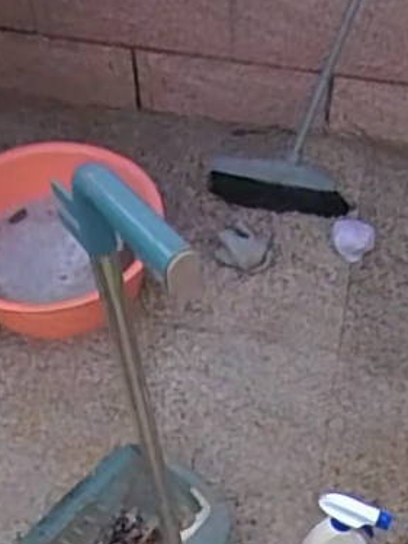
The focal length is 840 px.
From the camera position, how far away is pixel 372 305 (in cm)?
143.0

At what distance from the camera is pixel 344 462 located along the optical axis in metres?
1.267

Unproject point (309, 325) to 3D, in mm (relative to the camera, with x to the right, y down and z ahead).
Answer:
(180, 92, 1414)

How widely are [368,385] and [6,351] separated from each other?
0.589m

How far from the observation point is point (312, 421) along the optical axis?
1.311 metres

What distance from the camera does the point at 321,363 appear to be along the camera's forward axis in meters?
1.365

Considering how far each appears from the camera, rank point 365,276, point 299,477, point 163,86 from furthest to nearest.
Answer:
point 163,86
point 365,276
point 299,477

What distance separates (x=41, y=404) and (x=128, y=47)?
2.199 feet

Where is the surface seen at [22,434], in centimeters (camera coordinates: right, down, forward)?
(-27.7, 25.0, 130.9)

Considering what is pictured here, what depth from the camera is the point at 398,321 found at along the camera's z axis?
140.2 centimetres

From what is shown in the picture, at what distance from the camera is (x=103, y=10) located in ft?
4.935

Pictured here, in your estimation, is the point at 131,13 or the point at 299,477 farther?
the point at 131,13

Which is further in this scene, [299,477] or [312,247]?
[312,247]

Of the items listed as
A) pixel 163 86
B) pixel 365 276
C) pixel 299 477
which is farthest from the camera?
pixel 163 86

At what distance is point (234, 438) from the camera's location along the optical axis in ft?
4.273

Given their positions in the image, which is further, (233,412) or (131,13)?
(131,13)

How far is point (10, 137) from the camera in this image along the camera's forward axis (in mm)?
1601

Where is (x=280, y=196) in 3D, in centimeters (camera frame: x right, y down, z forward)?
(14.1, -13.7, 153.3)

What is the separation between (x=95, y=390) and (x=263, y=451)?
28.2cm

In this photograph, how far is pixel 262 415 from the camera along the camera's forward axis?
4.323ft

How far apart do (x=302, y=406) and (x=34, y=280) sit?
0.495 metres

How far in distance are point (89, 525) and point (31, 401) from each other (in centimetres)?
23.1

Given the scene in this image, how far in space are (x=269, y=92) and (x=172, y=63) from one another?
188 mm
